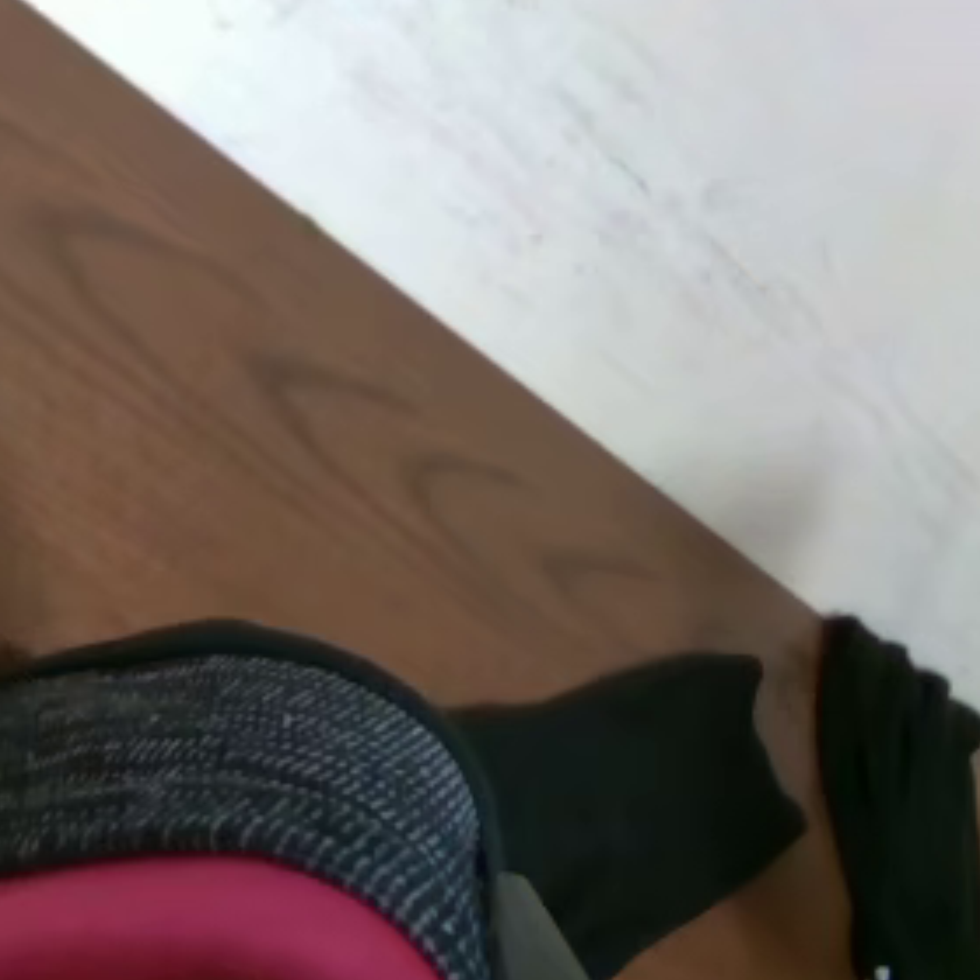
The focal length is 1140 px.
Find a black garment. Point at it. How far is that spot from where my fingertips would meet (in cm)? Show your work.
Where the fingertips would meet: at (428, 932), depth: about 9.5 cm
Black garment: at (645, 810), depth: about 61.0 cm
Ahead = object depth - fingertip depth = 61.0 - 9.5 = 51.5 cm
Right of the fingertips: about 11.1 cm
Down from the fingertips: about 11.6 cm
Straight-line distance = sqrt(ahead^2 + right^2 + down^2) = sqrt(51.5^2 + 11.1^2 + 11.6^2) = 53.9 cm
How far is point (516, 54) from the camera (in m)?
0.485
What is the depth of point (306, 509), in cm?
50.7
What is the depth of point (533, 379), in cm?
65.5
